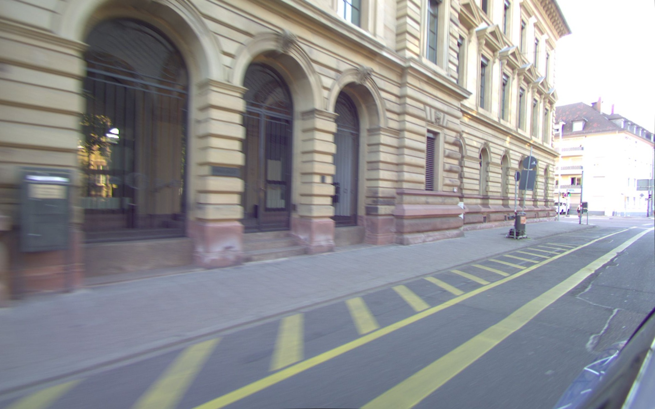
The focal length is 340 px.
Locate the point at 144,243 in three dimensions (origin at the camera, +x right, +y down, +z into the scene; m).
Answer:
(-3.28, 0.76, 6.23)

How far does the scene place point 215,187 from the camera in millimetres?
6677

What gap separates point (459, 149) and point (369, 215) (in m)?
5.68

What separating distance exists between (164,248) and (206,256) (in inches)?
31.0

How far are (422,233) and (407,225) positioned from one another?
1.03 meters

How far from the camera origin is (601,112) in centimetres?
4942

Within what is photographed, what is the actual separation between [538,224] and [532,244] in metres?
10.1

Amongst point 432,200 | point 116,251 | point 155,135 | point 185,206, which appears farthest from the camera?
point 432,200

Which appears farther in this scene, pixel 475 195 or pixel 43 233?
pixel 475 195

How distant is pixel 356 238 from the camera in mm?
10425

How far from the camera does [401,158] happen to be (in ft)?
36.4

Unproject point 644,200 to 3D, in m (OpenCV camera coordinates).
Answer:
(48.75, 0.04, 51.36)

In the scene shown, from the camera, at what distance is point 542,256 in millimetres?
9784

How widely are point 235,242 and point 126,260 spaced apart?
77.0 inches

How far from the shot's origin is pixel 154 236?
6696 mm

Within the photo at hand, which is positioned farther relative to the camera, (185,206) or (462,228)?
(462,228)

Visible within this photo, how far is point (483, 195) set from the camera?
17799 mm

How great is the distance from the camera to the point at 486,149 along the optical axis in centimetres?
1884

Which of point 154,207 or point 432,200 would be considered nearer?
point 154,207

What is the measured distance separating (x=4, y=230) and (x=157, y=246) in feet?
7.19

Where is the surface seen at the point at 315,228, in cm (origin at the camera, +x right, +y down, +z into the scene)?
(-19, 69, 858)

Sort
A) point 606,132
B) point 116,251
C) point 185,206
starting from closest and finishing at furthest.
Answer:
point 116,251 < point 185,206 < point 606,132

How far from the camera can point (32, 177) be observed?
4.42 meters
